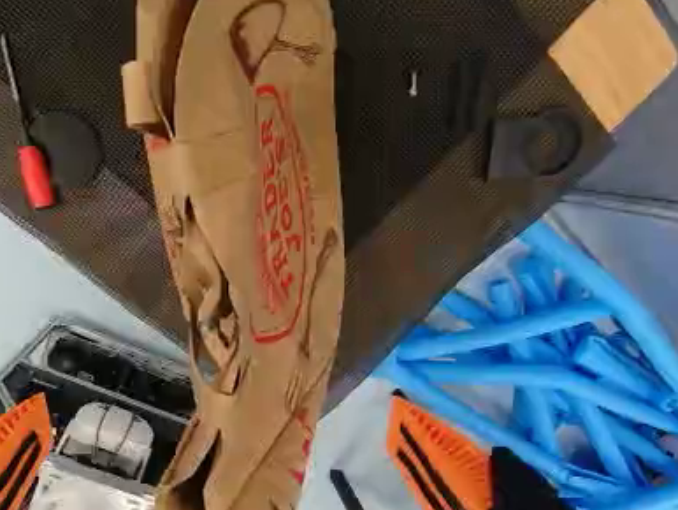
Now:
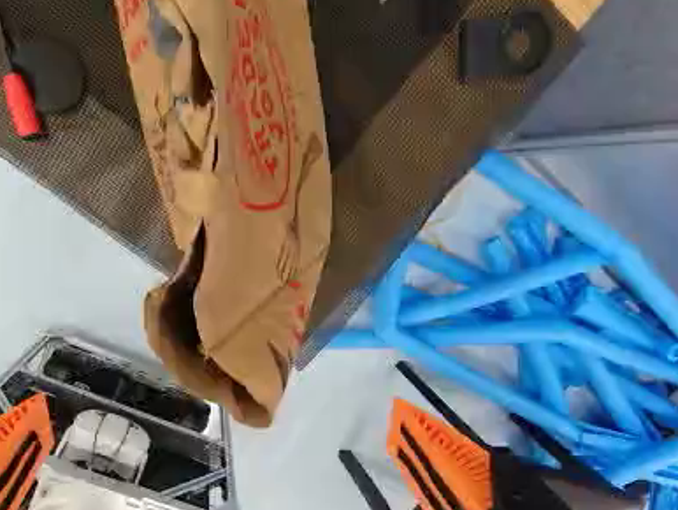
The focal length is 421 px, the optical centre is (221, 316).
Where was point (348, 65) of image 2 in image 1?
[371, 155]
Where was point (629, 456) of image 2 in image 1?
[614, 500]
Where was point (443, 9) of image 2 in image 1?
[473, 106]
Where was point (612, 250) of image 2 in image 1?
[620, 304]
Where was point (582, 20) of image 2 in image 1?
[615, 121]
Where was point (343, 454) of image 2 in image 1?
[333, 474]
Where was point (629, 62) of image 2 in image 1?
[658, 144]
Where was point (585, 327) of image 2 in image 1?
[584, 375]
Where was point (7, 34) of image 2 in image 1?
[25, 105]
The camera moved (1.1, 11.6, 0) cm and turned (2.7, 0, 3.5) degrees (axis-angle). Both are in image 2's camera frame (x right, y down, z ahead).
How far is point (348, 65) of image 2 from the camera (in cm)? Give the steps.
Match in image 1: (371, 155)
Lens distortion: small
With the camera's turn undone = (371, 155) rotated by (-2.7, 0, -3.5) degrees = (359, 169)
Parallax in y = 169 - 65 = 104 px
Pixels from centre = 169 - 316 = -147 px
Depth = (focal length × move down - pixels from centre × move ahead) / parallax = (421 × 11.6 - (-147) × 0) / 104 = (4883.6 - 0) / 104 = 4883.6 / 104 = 47.0 cm
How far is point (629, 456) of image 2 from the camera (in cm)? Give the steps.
Match in image 1: (614, 500)
Lens distortion: too large to triangulate
Depth by eye ≈ 109.4 cm
